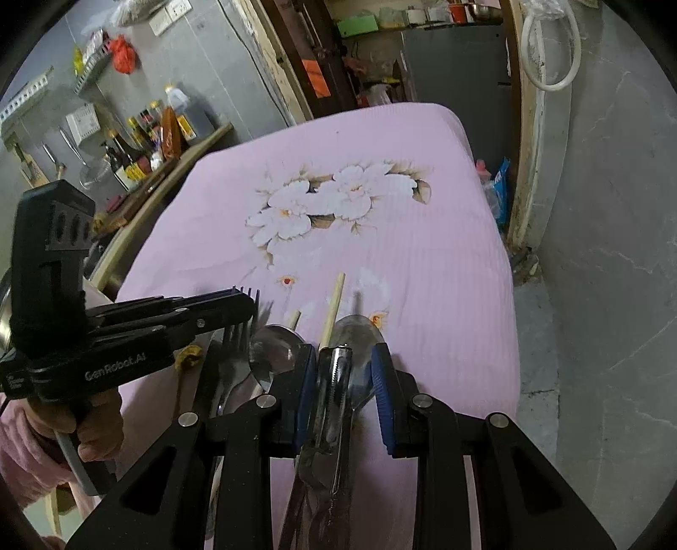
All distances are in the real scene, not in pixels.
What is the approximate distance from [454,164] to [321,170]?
0.479 ft

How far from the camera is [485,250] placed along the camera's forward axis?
0.506 ft

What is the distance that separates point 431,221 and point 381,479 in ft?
0.554

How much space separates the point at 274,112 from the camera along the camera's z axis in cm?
65.7

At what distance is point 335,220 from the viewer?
0.213 m

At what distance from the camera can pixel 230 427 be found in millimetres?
63

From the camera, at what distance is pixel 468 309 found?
135 mm

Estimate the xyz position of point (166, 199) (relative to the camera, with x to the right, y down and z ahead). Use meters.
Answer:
(-0.456, -0.226, 0.547)

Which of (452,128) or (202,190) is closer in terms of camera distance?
(452,128)

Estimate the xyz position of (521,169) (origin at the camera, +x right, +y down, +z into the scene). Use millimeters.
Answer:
(618, -396, 661)

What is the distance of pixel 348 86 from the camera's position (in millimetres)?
1181

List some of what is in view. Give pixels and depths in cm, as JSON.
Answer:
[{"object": "fork", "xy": [237, 354], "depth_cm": 16.5}, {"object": "large spoon", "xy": [360, 339], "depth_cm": 13.6}]

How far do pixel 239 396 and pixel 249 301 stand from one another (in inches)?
2.45

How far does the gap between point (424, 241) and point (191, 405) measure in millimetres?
202

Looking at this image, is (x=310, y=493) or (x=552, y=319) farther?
(x=552, y=319)

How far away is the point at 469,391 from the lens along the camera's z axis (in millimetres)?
110

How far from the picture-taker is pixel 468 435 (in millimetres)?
63

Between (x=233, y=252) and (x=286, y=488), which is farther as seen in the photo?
(x=233, y=252)
